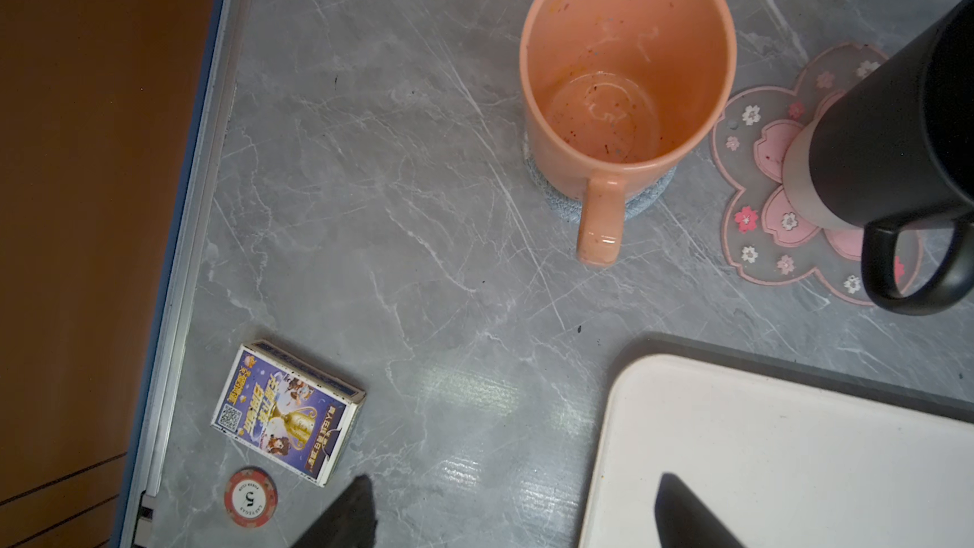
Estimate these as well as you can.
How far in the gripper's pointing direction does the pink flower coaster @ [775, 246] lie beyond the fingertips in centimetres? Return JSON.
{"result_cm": 16.6}
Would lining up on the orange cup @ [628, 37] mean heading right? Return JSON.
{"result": true}
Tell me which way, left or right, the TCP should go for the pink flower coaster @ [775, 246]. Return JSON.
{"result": "right"}
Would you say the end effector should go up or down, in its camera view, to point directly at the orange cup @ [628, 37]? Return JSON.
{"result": "up"}
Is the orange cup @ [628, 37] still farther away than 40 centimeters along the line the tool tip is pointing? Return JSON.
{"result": false}
